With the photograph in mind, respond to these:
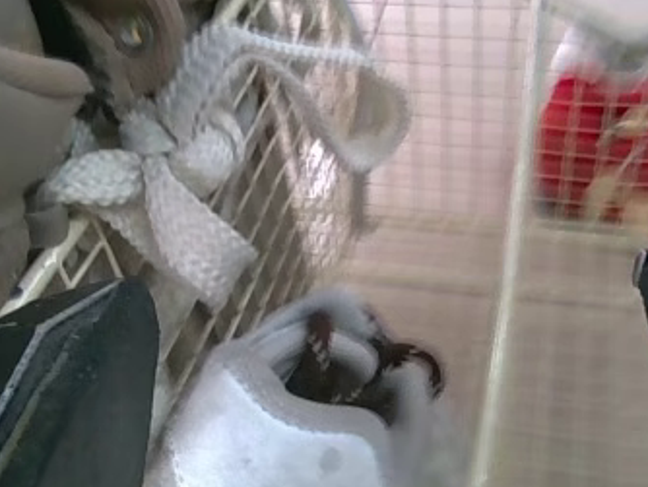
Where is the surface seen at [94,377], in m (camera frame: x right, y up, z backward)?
(-0.022, -0.013, -0.074)

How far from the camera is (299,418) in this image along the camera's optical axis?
12.1cm

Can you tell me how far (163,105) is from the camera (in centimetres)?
13.9

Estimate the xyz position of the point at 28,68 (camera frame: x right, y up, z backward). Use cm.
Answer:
(-3.9, 2.3, -10.2)

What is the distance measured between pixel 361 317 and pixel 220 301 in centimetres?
3.7

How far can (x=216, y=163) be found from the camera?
14.4 cm

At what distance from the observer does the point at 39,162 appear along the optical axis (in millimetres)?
111

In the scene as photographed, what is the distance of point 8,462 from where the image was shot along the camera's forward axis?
0.061m

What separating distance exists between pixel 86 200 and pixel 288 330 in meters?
0.048

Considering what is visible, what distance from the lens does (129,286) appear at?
0.313ft

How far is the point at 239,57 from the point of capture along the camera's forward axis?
0.152m

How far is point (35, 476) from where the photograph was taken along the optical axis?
61 millimetres

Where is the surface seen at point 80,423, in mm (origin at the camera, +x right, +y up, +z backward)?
(-22, -16, -69)

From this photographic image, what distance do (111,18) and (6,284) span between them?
5.0 cm

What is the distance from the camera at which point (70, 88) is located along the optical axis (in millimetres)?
113
